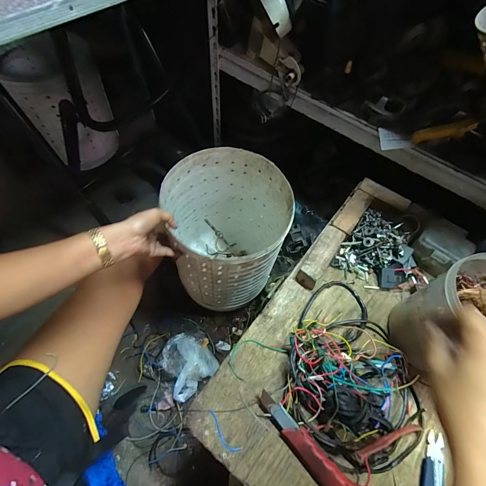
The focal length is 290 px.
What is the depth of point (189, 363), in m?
0.708
